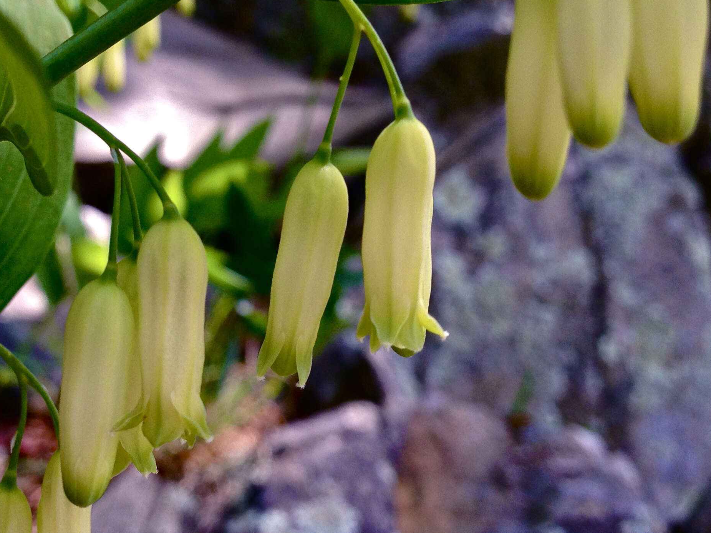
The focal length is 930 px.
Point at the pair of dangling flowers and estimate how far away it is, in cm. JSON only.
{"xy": [380, 252], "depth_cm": 7.7}
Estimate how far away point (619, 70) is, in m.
0.063
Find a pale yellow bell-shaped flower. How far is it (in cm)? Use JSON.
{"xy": [669, 1], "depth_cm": 6.3}
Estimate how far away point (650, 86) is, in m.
0.064
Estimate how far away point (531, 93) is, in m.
0.068
